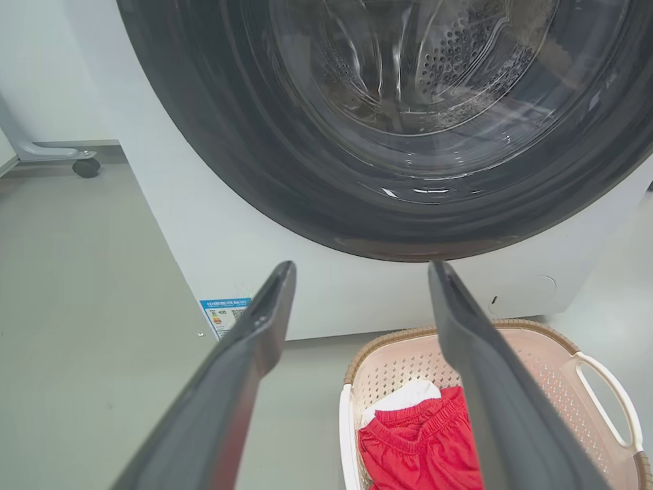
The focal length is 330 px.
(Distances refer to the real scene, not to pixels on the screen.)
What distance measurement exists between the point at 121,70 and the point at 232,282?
0.268 m

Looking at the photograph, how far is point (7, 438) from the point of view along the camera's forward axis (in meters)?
0.478

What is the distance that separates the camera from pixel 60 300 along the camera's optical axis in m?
0.681

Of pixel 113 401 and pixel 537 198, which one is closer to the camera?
pixel 537 198

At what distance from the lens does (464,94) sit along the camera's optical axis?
346 millimetres

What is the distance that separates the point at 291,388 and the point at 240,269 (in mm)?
213

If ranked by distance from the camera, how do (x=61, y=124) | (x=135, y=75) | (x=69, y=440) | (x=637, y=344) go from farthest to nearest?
1. (x=61, y=124)
2. (x=637, y=344)
3. (x=69, y=440)
4. (x=135, y=75)

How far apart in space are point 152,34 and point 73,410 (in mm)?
540

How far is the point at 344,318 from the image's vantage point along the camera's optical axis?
0.524 m

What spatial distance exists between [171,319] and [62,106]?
2.961ft

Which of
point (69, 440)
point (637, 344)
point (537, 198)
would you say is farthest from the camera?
point (637, 344)

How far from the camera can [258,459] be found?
1.443 ft

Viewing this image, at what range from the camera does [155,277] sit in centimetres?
72.8

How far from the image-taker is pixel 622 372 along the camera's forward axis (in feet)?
1.698

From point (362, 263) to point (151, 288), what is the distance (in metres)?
0.486

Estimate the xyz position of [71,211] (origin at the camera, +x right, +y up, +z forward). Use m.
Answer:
(-0.663, 0.087, 0.915)

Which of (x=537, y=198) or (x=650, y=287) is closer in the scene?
(x=537, y=198)

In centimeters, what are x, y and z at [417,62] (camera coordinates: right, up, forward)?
(9.3, 18.5, 33.1)

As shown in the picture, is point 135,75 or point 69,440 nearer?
point 135,75

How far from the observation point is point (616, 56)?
11.15 inches

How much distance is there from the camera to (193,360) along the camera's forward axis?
56.8 cm

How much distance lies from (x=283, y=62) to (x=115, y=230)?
0.745 meters

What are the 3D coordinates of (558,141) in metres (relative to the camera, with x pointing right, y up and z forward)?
(0.250, 0.113, 0.330)
